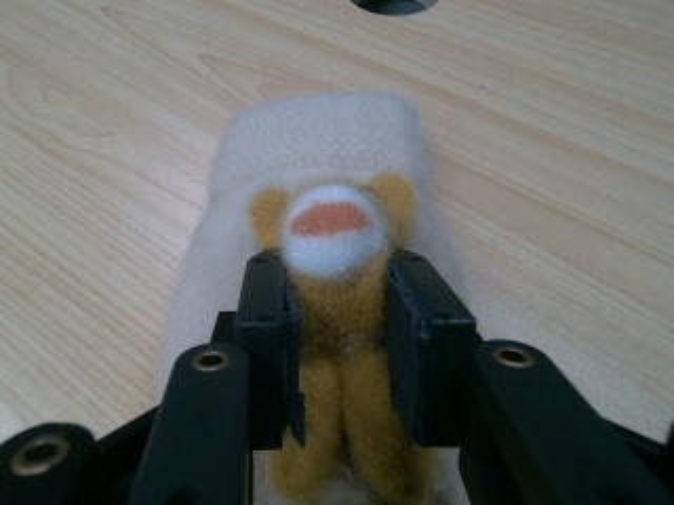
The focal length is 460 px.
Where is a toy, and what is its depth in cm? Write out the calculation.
Pixel: (335, 226)
Edges: (330, 183), (351, 469)
Size in pixels = √((351 - 330)² + (469 - 183)²) = 287 px
Actual size ≈ 6.2 cm
Depth = focal length × actual size / size in pixels = 460 × 6.2 / 287 = 9.9 cm
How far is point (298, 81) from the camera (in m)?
0.210
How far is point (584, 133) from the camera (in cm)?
18.8
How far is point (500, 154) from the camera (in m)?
0.184
